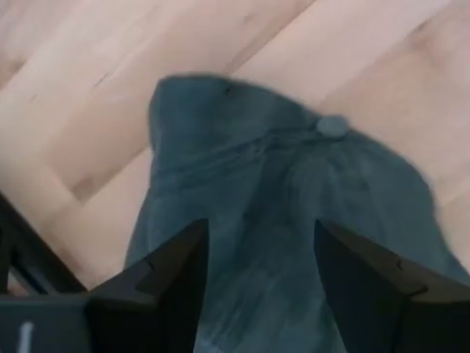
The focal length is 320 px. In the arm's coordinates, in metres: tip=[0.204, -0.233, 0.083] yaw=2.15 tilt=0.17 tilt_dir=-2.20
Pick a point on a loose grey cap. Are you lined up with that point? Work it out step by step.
Loose grey cap: pixel (291, 216)
Where the gripper would land: (260, 184)
Gap right in the image ≈ 0.019 m
Gap up in the image ≈ -0.020 m
Image right, in the arm's axes = (cos(yaw), sin(yaw)) = (cos(2.15), sin(2.15)) = (-0.547, 0.837)
Image up, in the arm's axes = (-sin(yaw), cos(yaw)) = (-0.837, -0.547)
Move = gap right · image right + gap up · image up = 0.019 · (-0.547, 0.837) + (-0.020) · (-0.837, -0.547) = (0.006, 0.027) m
Target = tip + move = (0.204, -0.233) + (0.006, 0.027) = (0.210, -0.206) m
Distance to move = √(0.006² + 0.027²) = 0.028 m
Lined up (within 0.02 m)? 0.028 ≥ 0.02, so no
